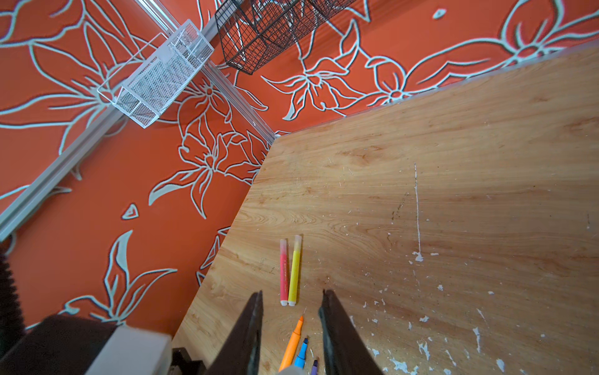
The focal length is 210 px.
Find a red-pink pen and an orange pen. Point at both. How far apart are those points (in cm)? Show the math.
Red-pink pen: at (283, 275), depth ≈ 44.5 cm
Orange pen: at (293, 341), depth ≈ 35.5 cm
Gap in the image plane ≈ 7.0 cm
Depth gap = 44.5 - 35.5 = 9.0 cm
Straight-line distance = √(gap in the image plane² + depth gap²) = √(7.0² + 9.0²) = 11.4 cm
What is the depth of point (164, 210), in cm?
62.0
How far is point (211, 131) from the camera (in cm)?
73.6
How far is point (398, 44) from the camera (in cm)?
46.6
